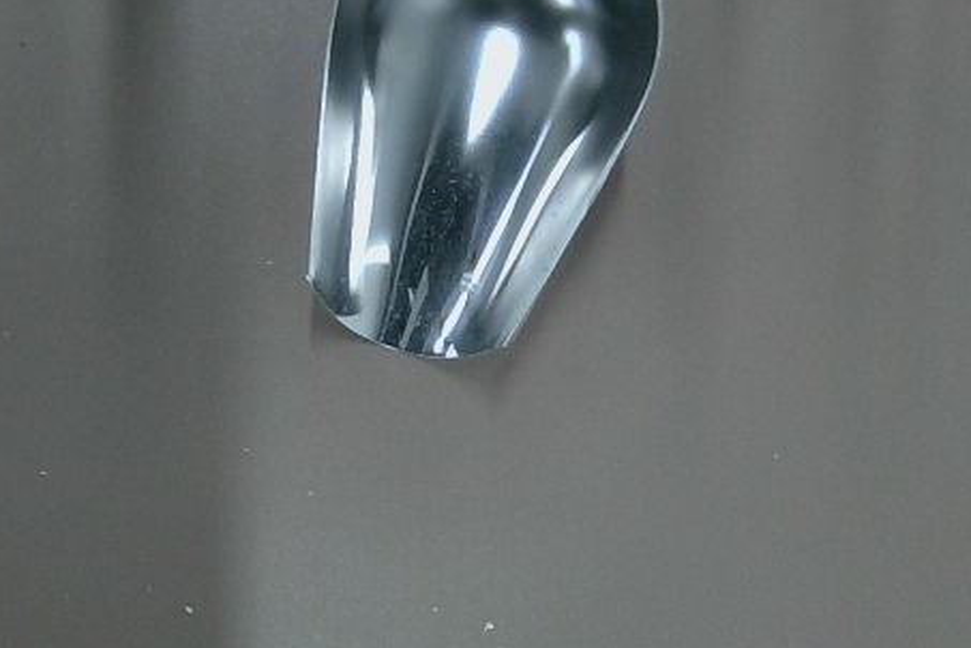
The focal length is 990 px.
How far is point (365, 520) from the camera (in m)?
0.336
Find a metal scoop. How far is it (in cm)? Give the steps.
Position in the image: (496, 35)
Edge pixels: (324, 94), (630, 135)
Span in pixels = sqrt((630 - 324)**2 + (135 - 94)**2) = 309 px
Actual span ~ 9.5 cm
Distance = focal length * actual span / span in pixels = 990 * 9.5 / 309 = 30.4 cm
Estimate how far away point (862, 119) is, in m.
0.328
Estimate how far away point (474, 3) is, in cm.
30.3
